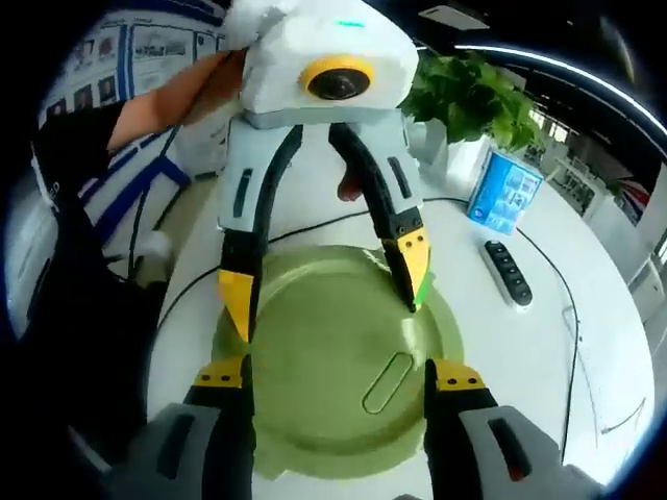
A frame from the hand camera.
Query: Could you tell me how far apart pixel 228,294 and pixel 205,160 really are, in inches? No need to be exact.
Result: About 101 inches.
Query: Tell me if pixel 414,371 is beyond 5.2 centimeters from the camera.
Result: Yes.
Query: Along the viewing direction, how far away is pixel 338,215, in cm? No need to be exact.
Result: About 33 centimeters.
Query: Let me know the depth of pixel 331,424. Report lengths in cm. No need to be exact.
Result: About 10 centimeters.
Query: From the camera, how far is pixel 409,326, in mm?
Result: About 140 millimeters.
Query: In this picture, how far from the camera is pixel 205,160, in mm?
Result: About 1925 millimeters.
